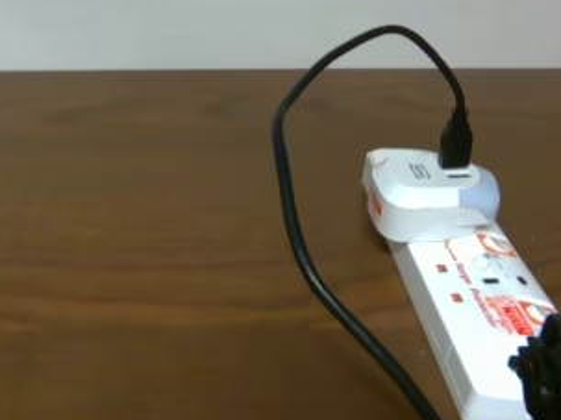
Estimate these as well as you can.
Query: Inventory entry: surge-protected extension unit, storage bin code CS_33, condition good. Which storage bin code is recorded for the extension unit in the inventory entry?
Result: The recorded storage bin code is CS_33.
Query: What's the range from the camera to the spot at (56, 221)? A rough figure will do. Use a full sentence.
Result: From where the picture was taken, the spot at (56, 221) is about 39 cm away.
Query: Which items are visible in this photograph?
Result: Power strip, adapter, cable, wooden surface, wall
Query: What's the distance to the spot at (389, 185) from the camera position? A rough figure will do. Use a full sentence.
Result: From the viewpoint of this photo, the spot at (389, 185) is 35 cm away.
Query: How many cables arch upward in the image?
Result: There is one cable arching upward in the image.
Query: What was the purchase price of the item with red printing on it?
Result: The purchase price cannot be determined from the photograph.
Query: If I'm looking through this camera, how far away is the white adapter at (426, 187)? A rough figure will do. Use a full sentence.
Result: Along the camera's viewing axis, the white adapter at (426, 187) is 35 cm out.
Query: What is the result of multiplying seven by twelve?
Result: The result of multiplying seven by twelve is eighty-four.
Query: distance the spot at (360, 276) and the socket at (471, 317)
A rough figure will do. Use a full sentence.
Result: The Euclidean distance from the spot at (360, 276) to the socket at (471, 317) measures 7 cm.
